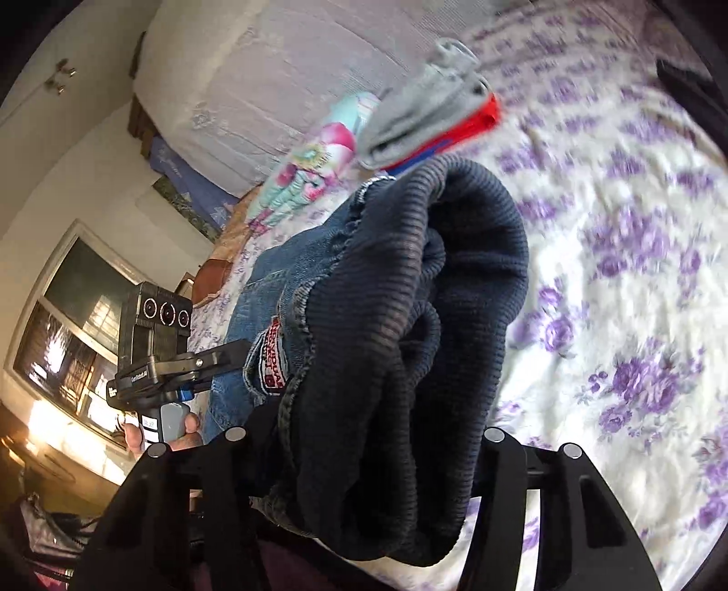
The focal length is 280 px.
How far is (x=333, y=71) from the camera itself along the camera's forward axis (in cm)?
65.3

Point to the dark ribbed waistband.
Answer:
(401,364)

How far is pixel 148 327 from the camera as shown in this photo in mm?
179

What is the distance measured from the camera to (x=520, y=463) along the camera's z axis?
6.3cm

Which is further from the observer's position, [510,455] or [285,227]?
[285,227]

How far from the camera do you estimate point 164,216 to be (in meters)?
1.46

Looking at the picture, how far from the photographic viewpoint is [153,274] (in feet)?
4.73

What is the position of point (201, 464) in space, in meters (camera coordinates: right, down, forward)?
(-0.048, 0.046, 0.063)

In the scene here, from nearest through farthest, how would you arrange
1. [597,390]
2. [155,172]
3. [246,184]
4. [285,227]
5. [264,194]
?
[597,390], [285,227], [264,194], [246,184], [155,172]

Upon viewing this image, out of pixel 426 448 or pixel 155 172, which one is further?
pixel 155 172

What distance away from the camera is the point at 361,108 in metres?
0.65

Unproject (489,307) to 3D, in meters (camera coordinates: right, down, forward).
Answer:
(0.037, -0.001, 0.079)

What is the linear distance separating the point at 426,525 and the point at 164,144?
195.0 centimetres

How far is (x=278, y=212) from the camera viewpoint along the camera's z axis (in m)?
0.76

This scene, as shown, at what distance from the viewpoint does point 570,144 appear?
0.632 feet

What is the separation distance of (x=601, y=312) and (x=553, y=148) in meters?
0.20

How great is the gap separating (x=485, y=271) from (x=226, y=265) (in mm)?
916

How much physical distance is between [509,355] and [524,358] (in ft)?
0.03

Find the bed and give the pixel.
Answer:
(637, 273)
